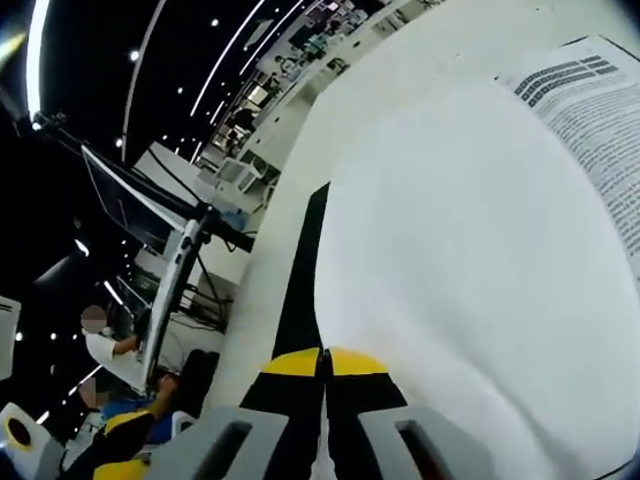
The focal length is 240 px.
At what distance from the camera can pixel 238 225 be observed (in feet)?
12.253

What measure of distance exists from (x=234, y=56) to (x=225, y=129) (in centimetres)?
194.5

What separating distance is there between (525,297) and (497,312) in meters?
0.017

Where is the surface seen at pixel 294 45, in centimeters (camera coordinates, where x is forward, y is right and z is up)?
(420.4, -57.9, 443.6)

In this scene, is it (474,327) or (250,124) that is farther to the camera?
(250,124)

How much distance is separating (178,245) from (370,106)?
38.6cm

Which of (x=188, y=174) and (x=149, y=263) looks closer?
(x=188, y=174)

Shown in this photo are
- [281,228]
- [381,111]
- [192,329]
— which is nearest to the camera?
[381,111]

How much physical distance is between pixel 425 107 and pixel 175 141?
5.808m

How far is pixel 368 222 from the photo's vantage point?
8.39 inches

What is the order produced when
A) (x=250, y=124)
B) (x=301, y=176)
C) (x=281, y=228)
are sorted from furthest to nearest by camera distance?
(x=250, y=124)
(x=301, y=176)
(x=281, y=228)

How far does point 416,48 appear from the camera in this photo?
0.364 m

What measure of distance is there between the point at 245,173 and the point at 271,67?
3.766 meters

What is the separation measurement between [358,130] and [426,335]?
0.328 metres

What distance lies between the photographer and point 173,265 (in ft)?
1.012

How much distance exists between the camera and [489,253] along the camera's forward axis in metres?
0.111

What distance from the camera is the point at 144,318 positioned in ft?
1.581

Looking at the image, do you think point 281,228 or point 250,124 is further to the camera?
point 250,124

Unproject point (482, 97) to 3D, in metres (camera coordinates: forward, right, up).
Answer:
(0.157, 0.149, 0.132)

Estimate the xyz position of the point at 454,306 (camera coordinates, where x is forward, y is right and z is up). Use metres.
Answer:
(0.115, 0.073, -0.036)

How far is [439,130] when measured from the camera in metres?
0.196

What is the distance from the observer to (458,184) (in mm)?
151

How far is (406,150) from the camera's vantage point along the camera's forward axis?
22.6 cm
